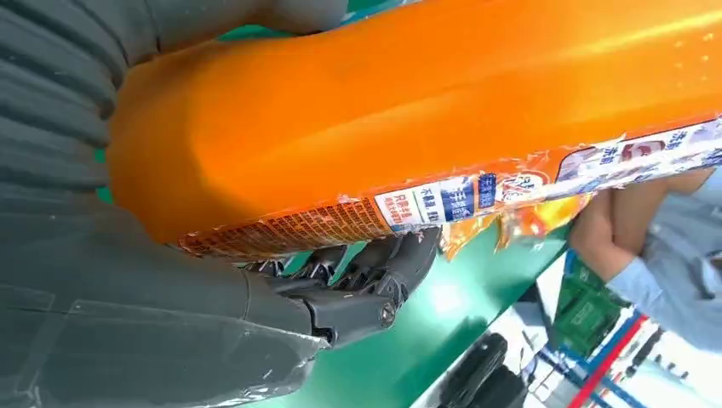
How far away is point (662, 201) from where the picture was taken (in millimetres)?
593

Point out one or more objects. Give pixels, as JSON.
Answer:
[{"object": "bottle", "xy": [409, 111]}]

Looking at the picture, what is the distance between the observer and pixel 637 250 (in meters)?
0.648

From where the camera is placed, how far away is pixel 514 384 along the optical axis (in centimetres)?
76.4

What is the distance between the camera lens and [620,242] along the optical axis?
0.663 meters

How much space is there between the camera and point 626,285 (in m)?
0.653

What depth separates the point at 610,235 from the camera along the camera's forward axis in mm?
671

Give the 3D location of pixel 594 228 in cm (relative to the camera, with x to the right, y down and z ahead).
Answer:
(43.0, 4.0, 67.4)

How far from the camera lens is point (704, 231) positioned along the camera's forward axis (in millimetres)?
555

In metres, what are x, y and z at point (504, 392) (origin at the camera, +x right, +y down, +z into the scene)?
(0.297, 0.386, 0.759)

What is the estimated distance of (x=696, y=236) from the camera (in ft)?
1.851
